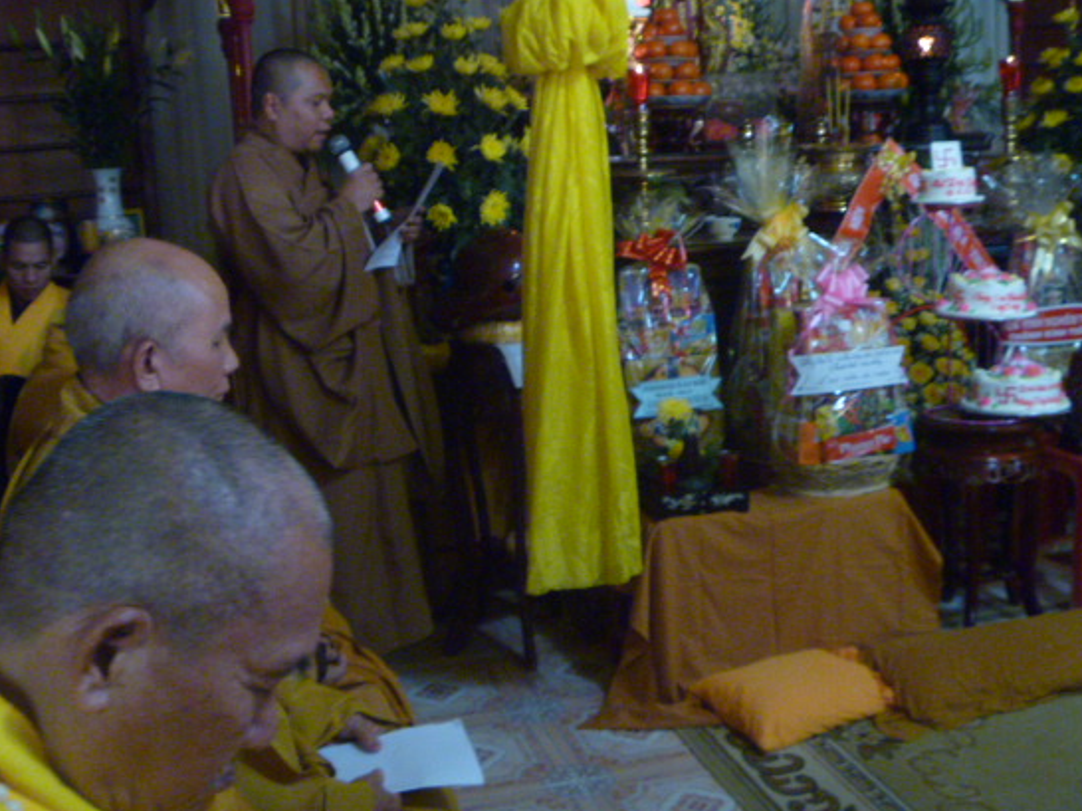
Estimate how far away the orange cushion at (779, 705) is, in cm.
309.2
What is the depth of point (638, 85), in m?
4.00
